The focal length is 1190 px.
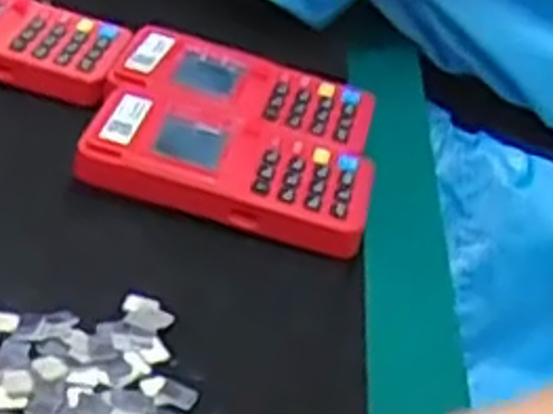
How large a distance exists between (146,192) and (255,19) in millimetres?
223

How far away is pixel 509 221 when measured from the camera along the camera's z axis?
27.99 inches

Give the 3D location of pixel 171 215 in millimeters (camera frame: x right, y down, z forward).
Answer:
(-43, 3, 482)

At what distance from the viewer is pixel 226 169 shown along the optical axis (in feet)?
1.619

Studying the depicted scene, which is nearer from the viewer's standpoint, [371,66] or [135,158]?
[135,158]

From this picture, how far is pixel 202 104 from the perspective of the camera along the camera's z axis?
1.702 ft

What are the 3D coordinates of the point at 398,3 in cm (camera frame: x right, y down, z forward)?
(7.0, -11.8, 68.9)

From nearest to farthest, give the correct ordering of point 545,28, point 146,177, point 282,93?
point 146,177
point 282,93
point 545,28

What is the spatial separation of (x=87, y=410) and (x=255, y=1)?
0.336 m

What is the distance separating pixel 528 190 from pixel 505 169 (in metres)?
0.018

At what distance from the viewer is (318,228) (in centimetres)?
47.7

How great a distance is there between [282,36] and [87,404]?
13.29 inches

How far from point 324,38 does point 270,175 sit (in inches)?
7.72

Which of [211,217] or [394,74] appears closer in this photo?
[211,217]

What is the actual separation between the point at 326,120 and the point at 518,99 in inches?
8.21

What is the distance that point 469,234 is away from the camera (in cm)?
71.8

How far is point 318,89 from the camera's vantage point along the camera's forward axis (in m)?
0.560

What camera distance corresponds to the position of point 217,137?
1.668ft

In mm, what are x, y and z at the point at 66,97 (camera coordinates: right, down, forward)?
(-97, -50, 539)

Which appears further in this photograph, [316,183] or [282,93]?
[282,93]

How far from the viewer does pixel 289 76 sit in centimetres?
55.7

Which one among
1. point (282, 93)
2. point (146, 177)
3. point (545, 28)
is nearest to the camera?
point (146, 177)

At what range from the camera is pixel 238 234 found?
1.584ft
